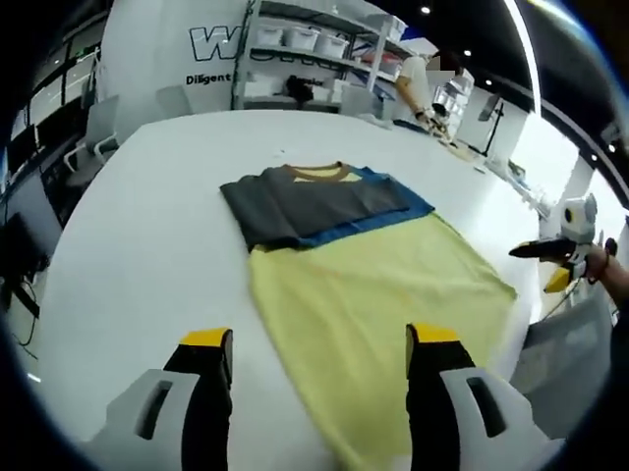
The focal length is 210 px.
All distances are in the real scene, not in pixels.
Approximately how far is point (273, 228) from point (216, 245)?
2.72 inches

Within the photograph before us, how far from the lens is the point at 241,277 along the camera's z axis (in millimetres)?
190

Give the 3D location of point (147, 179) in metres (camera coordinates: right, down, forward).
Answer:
(-0.321, -0.106, 0.282)

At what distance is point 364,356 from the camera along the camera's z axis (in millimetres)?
152

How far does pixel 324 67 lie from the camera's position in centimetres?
216.5

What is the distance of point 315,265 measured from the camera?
0.715 feet

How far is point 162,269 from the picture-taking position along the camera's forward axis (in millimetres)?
171

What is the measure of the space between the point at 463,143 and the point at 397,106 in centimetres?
88.8

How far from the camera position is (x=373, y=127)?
96.7cm

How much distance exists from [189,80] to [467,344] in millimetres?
2754

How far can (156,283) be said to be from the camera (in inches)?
6.22

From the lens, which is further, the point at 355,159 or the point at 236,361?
the point at 355,159

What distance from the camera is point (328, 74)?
2.261 metres

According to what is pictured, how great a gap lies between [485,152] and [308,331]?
228.2 cm

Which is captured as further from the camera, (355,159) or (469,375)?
(355,159)

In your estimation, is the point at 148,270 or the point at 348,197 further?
the point at 348,197

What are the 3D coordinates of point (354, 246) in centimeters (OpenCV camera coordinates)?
(4.3, 1.4, 25.1)

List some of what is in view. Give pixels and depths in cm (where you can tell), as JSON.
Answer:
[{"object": "brown collar", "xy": [314, 174], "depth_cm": 37.5}, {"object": "standing person", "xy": [413, 78], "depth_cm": 116.5}, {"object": "white table", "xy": [127, 255]}]
